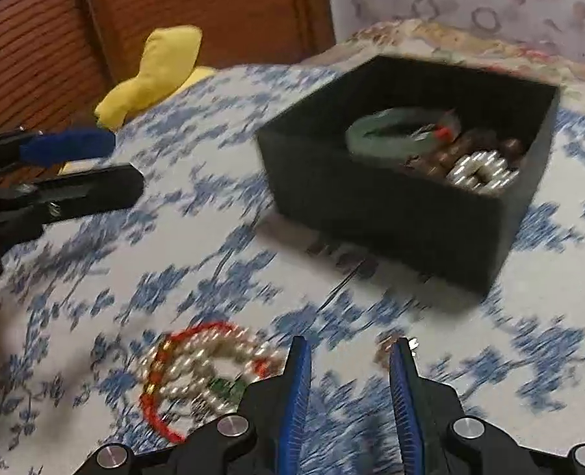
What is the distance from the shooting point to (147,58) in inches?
23.98

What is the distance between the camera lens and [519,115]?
207 millimetres

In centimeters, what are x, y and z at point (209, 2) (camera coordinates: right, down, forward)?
(-24.7, -63.9, 94.6)

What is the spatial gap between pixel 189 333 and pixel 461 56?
4.106 feet

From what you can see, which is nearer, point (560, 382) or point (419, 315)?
point (560, 382)

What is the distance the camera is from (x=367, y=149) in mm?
224

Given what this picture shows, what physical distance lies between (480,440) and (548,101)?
204mm

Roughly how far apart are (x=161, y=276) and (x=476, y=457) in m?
0.194

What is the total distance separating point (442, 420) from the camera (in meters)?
0.079

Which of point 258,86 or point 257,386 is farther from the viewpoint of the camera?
point 258,86

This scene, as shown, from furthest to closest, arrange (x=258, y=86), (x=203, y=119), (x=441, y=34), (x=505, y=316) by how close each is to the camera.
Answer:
(x=441, y=34) > (x=258, y=86) > (x=203, y=119) > (x=505, y=316)

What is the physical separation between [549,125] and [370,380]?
0.500 feet

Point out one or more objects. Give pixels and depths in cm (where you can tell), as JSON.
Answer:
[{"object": "red bead bracelet", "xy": [160, 357]}, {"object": "green bangle", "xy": [385, 126]}, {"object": "black open box", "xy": [385, 210], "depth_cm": 17.0}, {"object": "yellow plush toy", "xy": [158, 74], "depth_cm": 62.8}]

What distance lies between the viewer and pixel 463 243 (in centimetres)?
15.0

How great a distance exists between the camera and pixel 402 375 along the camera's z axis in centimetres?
9.7

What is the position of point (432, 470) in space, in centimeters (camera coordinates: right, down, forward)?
(2.6, 4.6, 6.5)

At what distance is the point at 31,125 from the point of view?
0.724 metres

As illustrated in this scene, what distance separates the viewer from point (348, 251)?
20.3 centimetres
